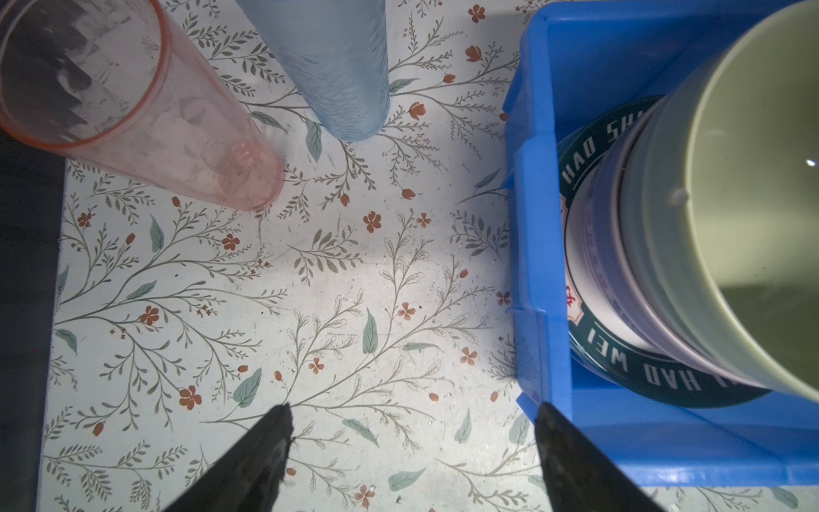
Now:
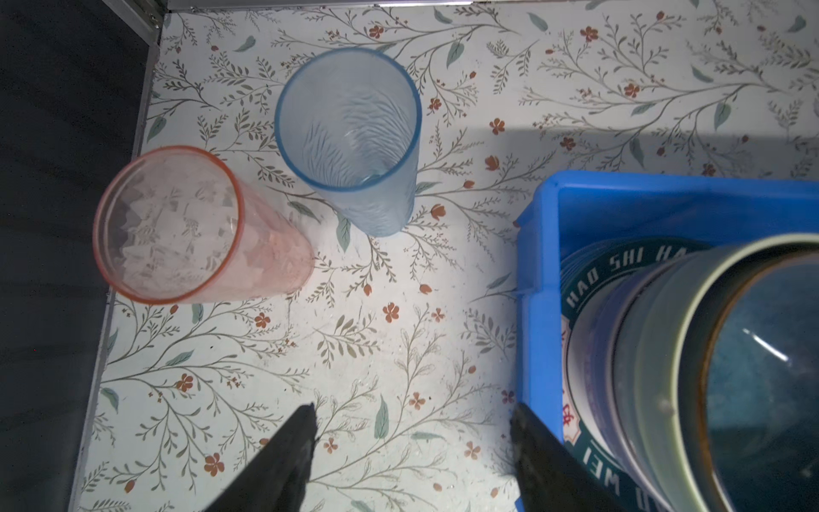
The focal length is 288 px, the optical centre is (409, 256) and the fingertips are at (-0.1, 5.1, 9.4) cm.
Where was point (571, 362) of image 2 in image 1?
[569, 243]
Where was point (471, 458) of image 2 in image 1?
[468, 364]
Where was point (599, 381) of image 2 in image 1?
[605, 248]
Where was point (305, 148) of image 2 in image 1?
out of view
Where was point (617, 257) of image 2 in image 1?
[615, 123]
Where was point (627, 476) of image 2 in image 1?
[636, 353]
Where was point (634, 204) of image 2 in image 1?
[635, 46]
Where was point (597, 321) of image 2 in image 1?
[595, 187]
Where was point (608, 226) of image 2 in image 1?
[604, 94]
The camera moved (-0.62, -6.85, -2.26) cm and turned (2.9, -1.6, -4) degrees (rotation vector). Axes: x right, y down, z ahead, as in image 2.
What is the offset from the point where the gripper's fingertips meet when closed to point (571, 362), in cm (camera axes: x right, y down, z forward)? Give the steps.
In image 1: (569, 243)
Lens distortion: small, but non-square pixels can throw off triangulation
Depth by eye ~ 22.3 cm
Right of the camera ~ 12.5 cm
Down from the camera ~ 7.7 cm
From the fingertips = (right, down, depth) - fingertips = (12.5, 7.7, 22.3) - (-0.1, 5.1, 9.4) = (12.6, 2.6, 12.9) cm
Is that point where the fingertips would close? no
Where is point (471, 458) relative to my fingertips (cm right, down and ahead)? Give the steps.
In image 1: (468, 364)
Lens distortion: small, but non-square pixels can throw off triangulation
Depth by eye ~ 25.6 cm
Right of the camera ~ 5.5 cm
Down from the camera ~ 16.8 cm
From the fingertips = (right, down, depth) - fingertips = (5.5, 16.8, 25.6) - (-0.1, 5.1, 9.4) = (5.6, 11.7, 16.2) cm
Is that point where the fingertips would close? no
